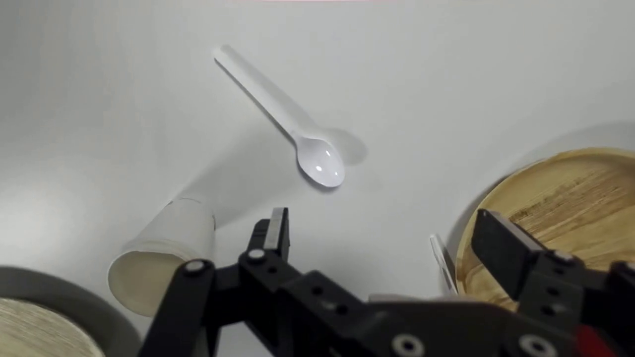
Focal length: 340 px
How long do you think the thin white handle near 276,102 is?

0.099 metres

From this photo, how wide is the thin white handle near 276,102?

0.023 metres

What's the depth to the spoon?

0.329 metres

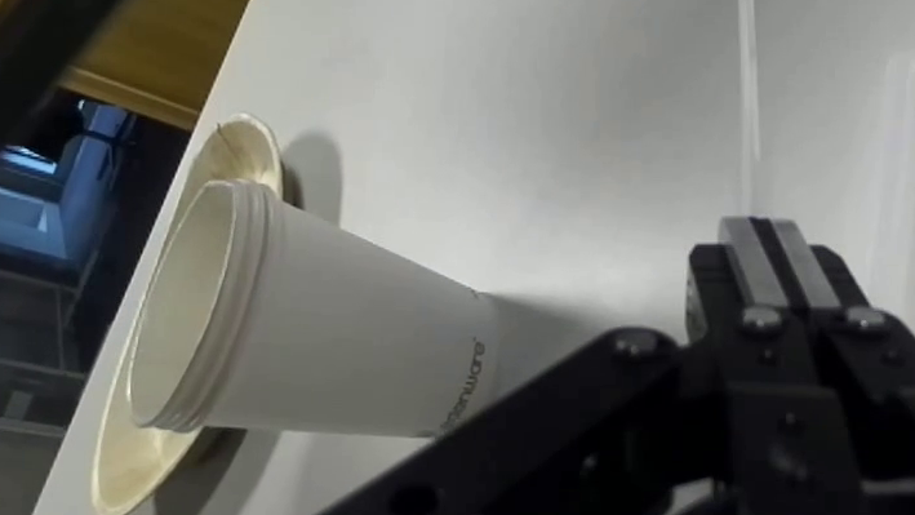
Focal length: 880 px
How long do you think the white paper cup is?

0.115 metres

From this photo, how wide is the white paper cup?

0.065 metres

What's the depth to the shallow plate?

0.552 metres

